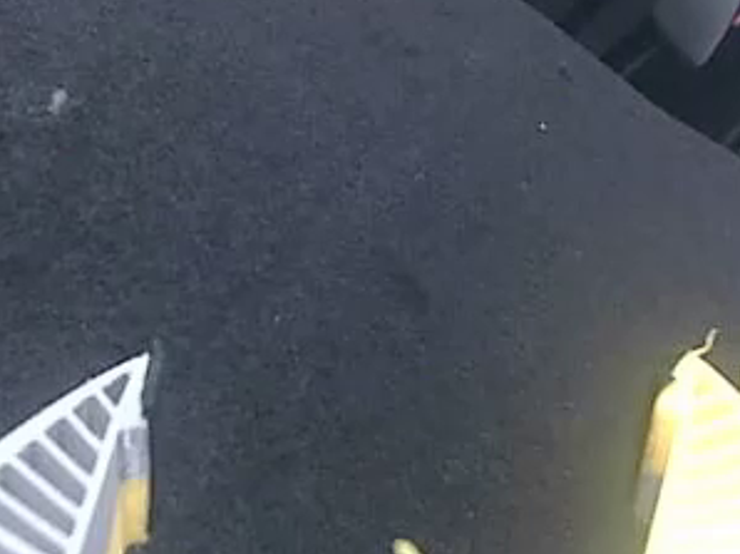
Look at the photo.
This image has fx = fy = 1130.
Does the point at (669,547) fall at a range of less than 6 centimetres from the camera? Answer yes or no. No.
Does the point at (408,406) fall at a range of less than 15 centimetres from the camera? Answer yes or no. No.
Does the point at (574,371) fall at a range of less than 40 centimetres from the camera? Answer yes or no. Yes.
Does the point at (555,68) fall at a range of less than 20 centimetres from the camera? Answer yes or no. No.
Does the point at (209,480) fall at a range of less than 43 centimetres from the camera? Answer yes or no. Yes.
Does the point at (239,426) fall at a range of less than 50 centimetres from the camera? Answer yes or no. Yes.
